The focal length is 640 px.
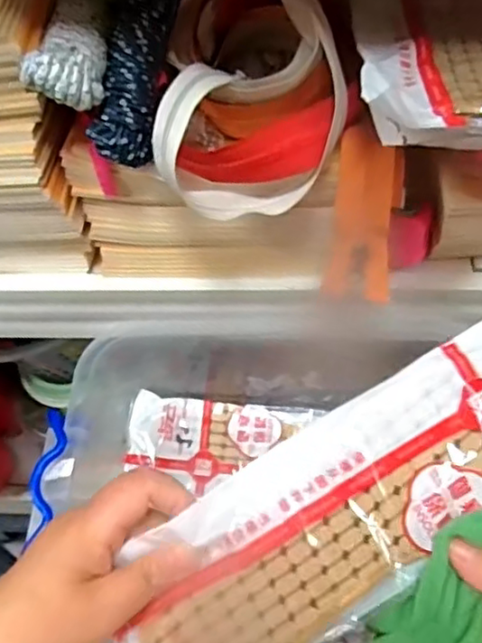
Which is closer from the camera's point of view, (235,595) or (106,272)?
(235,595)

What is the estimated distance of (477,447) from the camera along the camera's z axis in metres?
0.334

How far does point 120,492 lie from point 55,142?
21.6 cm

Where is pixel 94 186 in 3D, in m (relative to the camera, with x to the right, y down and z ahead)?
(-0.094, -0.086, 0.415)

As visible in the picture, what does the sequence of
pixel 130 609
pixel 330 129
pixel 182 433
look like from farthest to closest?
1. pixel 182 433
2. pixel 330 129
3. pixel 130 609

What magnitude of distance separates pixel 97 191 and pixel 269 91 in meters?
0.130

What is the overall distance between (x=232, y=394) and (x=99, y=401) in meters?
0.117

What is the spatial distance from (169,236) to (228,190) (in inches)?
2.90

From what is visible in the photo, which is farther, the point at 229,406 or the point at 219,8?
the point at 229,406

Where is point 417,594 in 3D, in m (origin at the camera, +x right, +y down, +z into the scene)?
(0.089, 0.138, 0.323)

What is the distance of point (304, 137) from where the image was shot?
35.7 cm

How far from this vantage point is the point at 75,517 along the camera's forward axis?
1.060 feet

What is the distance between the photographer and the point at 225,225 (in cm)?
43.9

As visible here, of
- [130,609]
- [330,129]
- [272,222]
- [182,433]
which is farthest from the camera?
[182,433]

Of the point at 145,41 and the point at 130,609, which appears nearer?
the point at 130,609

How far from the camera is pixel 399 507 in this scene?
1.093 feet

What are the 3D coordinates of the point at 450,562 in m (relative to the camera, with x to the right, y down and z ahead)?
(0.106, 0.121, 0.323)

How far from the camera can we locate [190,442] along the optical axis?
55.3 cm

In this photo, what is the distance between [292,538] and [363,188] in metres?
0.200

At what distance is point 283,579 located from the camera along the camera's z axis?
330 mm

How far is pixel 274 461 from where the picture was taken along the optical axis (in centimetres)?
33.5

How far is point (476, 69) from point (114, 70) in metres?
0.195

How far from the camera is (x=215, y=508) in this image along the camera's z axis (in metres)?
0.333
